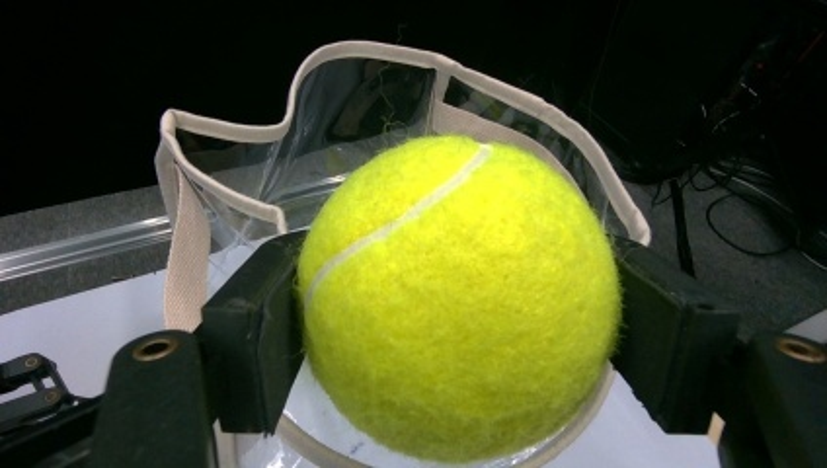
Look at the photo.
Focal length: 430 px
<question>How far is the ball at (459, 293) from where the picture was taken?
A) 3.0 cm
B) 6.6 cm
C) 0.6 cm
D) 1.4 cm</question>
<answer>B</answer>
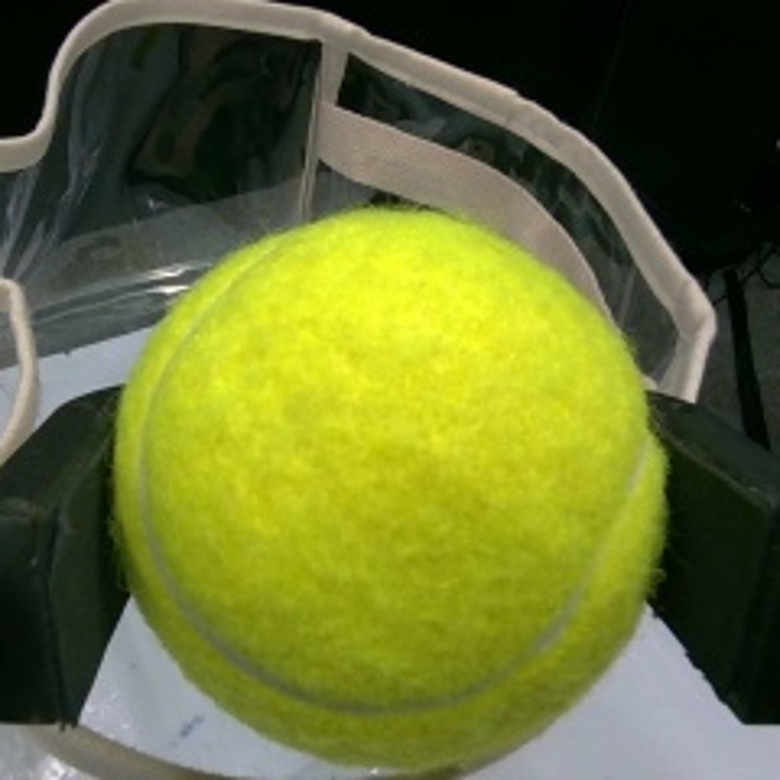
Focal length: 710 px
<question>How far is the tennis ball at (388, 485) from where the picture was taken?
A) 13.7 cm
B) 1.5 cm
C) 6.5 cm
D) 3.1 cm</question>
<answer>C</answer>
